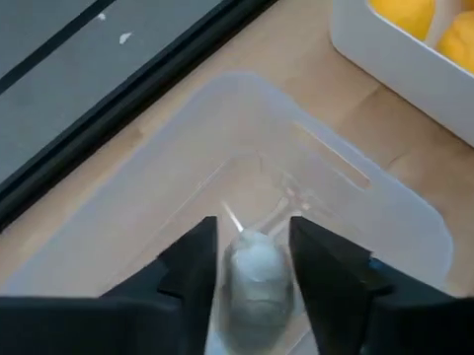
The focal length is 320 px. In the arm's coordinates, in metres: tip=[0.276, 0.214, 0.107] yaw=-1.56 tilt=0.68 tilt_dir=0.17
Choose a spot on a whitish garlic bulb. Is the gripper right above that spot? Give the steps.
Whitish garlic bulb: at (258, 281)
Spot straight below the gripper: (254, 236)
Error right in the picture ~ 0.002 m
Error up in the picture ~ -0.015 m
Picture right, in the arm's axes = (cos(yaw), sin(yaw)) = (cos(-1.56), sin(-1.56)) = (0.011, -1.000)
Picture up, in the arm's axes = (-sin(yaw), cos(yaw)) = (1.000, 0.011)
Move = error right * picture right + error up * picture up = 0.002 * (0.011, -1.000) + (-0.015) * (1.000, 0.011) = (-0.015, -0.002) m
New position = tip + move = (0.276, 0.214) + (-0.015, -0.002) = (0.261, 0.212) m
Length of the move = sqrt((-0.015)**2 + (-0.002)**2) = 0.015 m
Lined up (within 0.02 m)? 0.015 < 0.02, so yes
